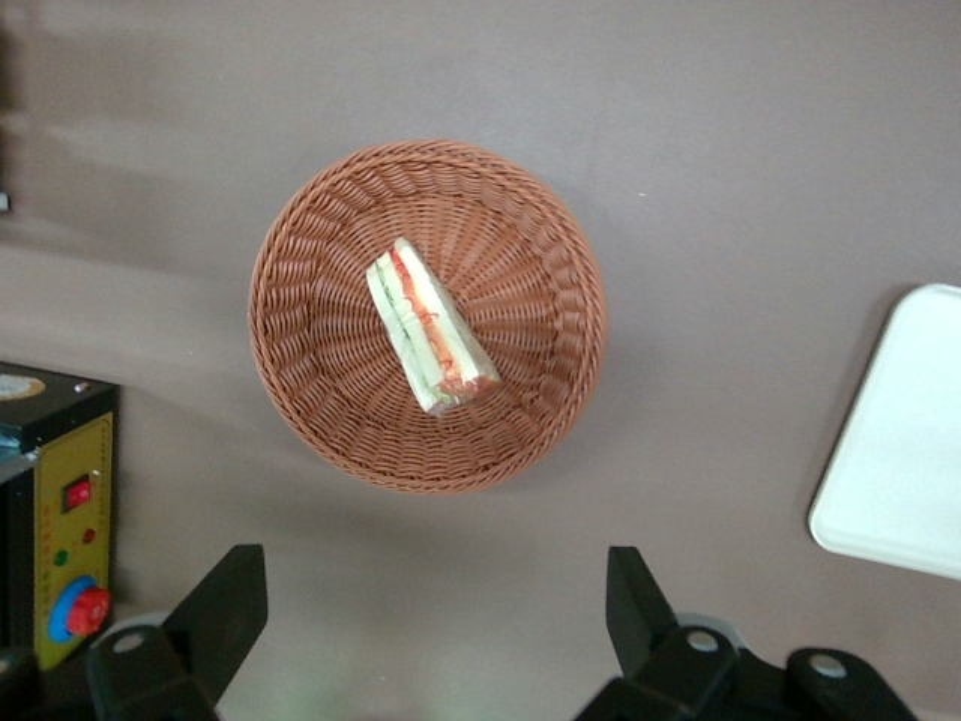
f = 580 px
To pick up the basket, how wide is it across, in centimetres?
About 29.2cm.
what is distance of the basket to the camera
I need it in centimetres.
I'd say 53.4cm.
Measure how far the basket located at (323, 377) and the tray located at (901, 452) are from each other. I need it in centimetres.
About 54.5cm apart.
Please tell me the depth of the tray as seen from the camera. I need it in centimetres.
About 54.4cm.
